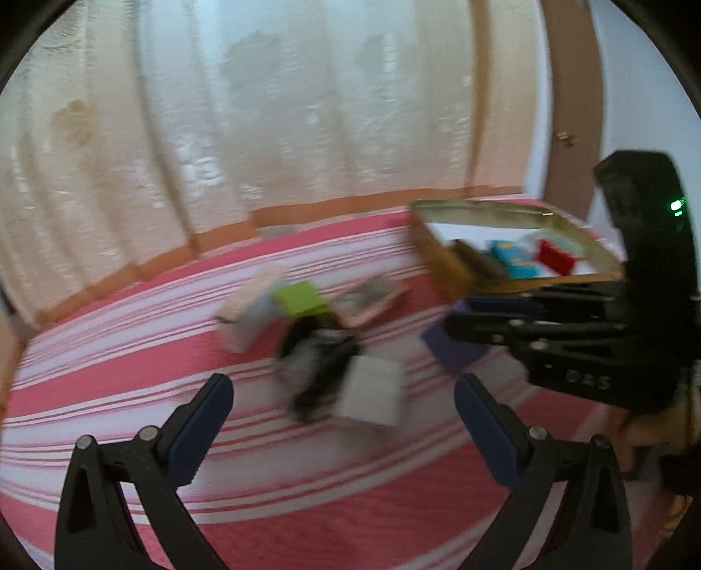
What's the camera's distance to the surface at (348, 248)? Roughly is fine.
Approximately 13 in
How far apart, point to point, are the surface at (192, 128) and the surface at (474, 195)? Roughly is fine.
Approximately 21 in
Work out how far the surface at (270, 110) is from the camera's viewpoint. Roughly is fine.
Approximately 11 in
Taking depth into account, what's the distance between the surface at (430, 184) and the surface at (348, 248)? Roughly is fine.
Approximately 10 in
Between the surface at (312, 229) and the surface at (192, 128), what's closest to the camera?
The surface at (192, 128)
Is the distance from the camera to the surface at (474, 195) smaller than the distance from the camera to the surface at (220, 438)? Reply YES or NO.
NO
Compute the depth of the surface at (430, 184) in camera coordinates. Roughly is fine.
Approximately 18 in
